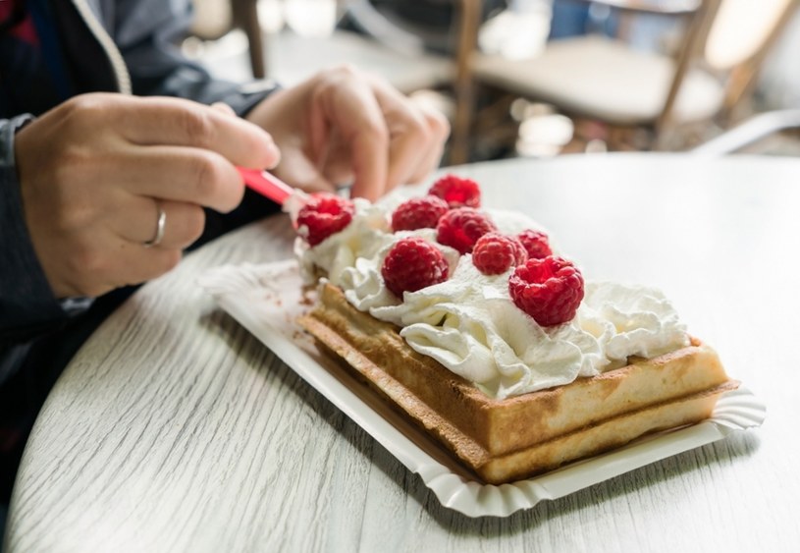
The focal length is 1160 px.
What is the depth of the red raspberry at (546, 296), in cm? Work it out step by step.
Endpoints: (508, 291), (584, 291)
True span ≈ 2.5 cm
Span in the image = 584 - 508 = 76 px
Depth = focal length * true span / span in the image = 1160 * 2.5 / 76 = 38.2 cm
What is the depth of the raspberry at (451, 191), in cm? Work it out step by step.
Endpoints: (427, 191), (480, 203)
True span ≈ 2.2 cm
Span in the image = sqrt((480 - 427)^2 + (203 - 191)^2) = 54 px
Depth = focal length * true span / span in the image = 1160 * 2.2 / 54 = 47.3 cm
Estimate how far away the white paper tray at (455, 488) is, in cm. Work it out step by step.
Endpoints: (205, 278), (754, 428)
True span ≈ 18.6 cm
Span in the image = sqrt((754 - 205)^2 + (428 - 278)^2) = 569 px
Depth = focal length * true span / span in the image = 1160 * 18.6 / 569 = 37.9 cm
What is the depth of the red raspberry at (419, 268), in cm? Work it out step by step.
Endpoints: (382, 279), (443, 253)
True span ≈ 2.3 cm
Span in the image = sqrt((443 - 382)^2 + (279 - 253)^2) = 66 px
Depth = focal length * true span / span in the image = 1160 * 2.3 / 66 = 40.4 cm
